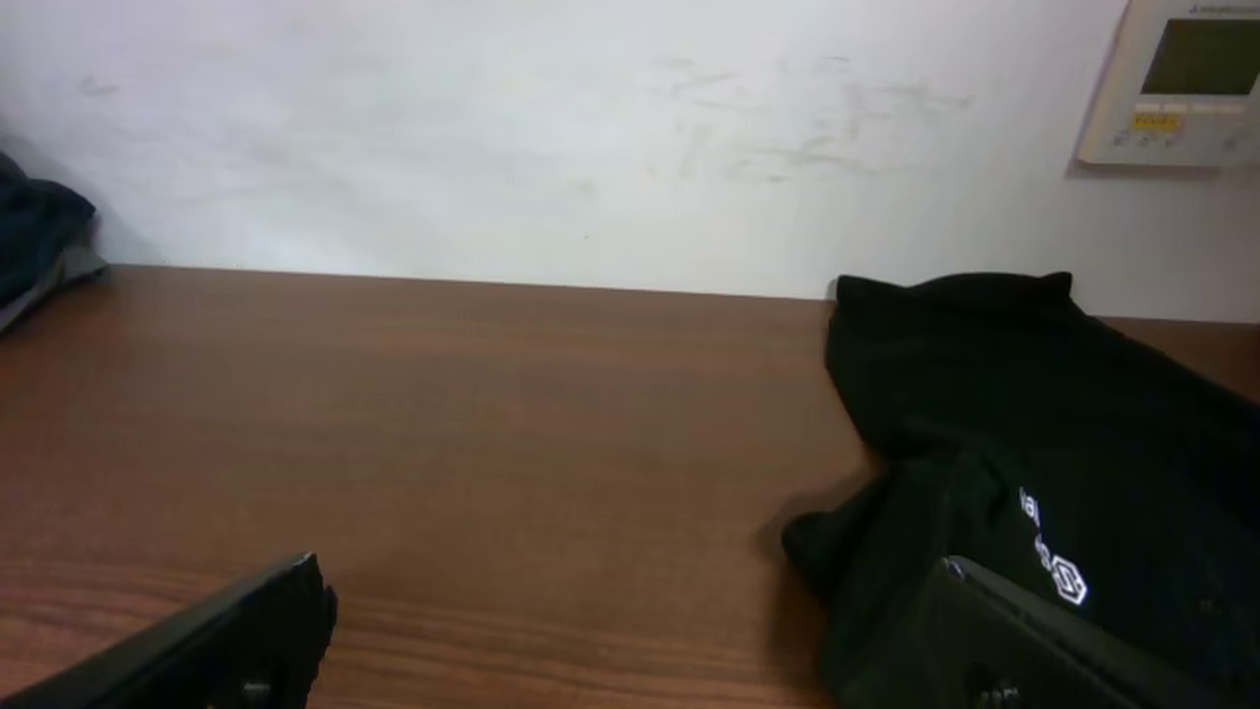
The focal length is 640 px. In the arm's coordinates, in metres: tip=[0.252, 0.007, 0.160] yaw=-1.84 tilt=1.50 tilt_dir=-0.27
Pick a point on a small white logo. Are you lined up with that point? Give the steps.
Small white logo: at (1070, 581)
Spot straight below the gripper: below the picture
Gap right in the picture: about 0.218 m
Gap up in the picture: about 0.154 m
Picture right, in the arm's axes = (cos(yaw), sin(yaw)) = (cos(-1.84), sin(-1.84)) = (-0.266, -0.964)
Picture up, in the arm's axes = (-sin(yaw), cos(yaw)) = (0.964, -0.266)
Move = gap right * picture right + gap up * picture up = 0.218 * (-0.266, -0.964) + 0.154 * (0.964, -0.266) = (0.090, -0.251) m
Goal = tip + move = (0.252, 0.007) + (0.090, -0.251) = (0.342, -0.244) m
Distance to move = sqrt(0.090^2 + (-0.251)^2) = 0.267 m
Lined up (within 0.02 m)? 0.267 >= 0.02, so no
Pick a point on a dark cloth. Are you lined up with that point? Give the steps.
Dark cloth: at (1070, 453)
Spot straight below the gripper: below the picture
Gap right in the picture: about 0.278 m
Gap up in the picture: about 0.253 m
Picture right, in the arm's axes = (cos(yaw), sin(yaw)) = (cos(-1.84), sin(-1.84)) = (-0.266, -0.964)
Picture up, in the arm's axes = (-sin(yaw), cos(yaw)) = (0.964, -0.266)
Move = gap right * picture right + gap up * picture up = 0.278 * (-0.266, -0.964) + 0.253 * (0.964, -0.266) = (0.170, -0.335) m
Goal = tip + move = (0.252, 0.007) + (0.170, -0.335) = (0.422, -0.328) m
Distance to move = sqrt(0.170^2 + (-0.335)^2) = 0.376 m
Lined up (within 0.02 m)? 0.376 >= 0.02, so no
